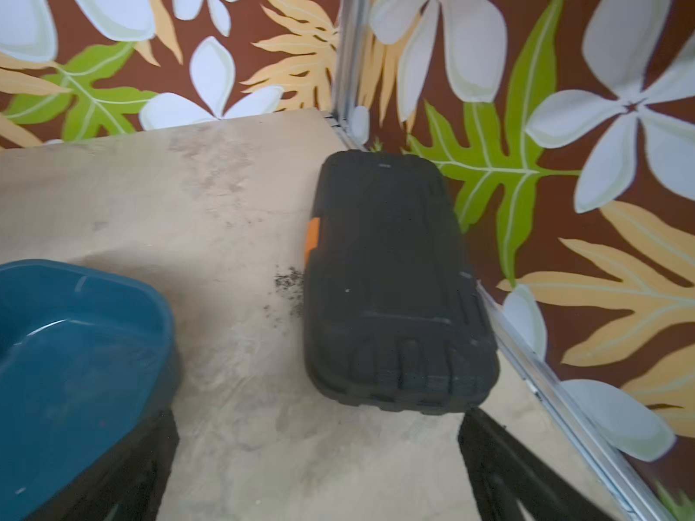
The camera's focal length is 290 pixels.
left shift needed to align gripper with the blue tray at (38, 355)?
Yes
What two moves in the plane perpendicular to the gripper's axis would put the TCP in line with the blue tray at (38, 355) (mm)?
229 to the left, then 84 down
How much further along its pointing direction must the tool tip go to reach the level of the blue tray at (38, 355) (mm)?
116
